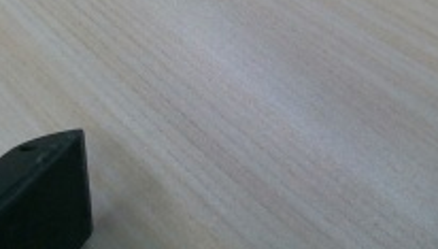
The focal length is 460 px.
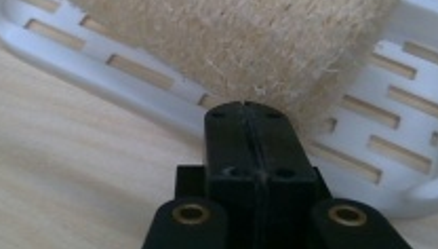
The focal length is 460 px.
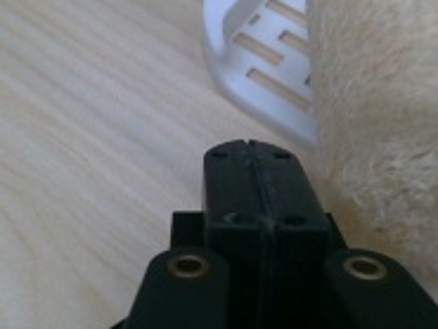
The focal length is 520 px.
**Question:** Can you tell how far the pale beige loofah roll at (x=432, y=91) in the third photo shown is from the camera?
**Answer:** around 10.2 centimetres

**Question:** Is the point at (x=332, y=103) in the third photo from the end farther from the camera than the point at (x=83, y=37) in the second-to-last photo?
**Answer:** nope

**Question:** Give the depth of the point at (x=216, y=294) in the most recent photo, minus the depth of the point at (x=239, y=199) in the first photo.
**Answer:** -3.6 centimetres

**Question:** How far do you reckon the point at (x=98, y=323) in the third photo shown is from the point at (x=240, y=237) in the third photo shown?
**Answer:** around 7.1 centimetres

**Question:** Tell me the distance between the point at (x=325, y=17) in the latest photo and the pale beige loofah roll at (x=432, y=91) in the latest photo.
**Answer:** around 3.7 centimetres

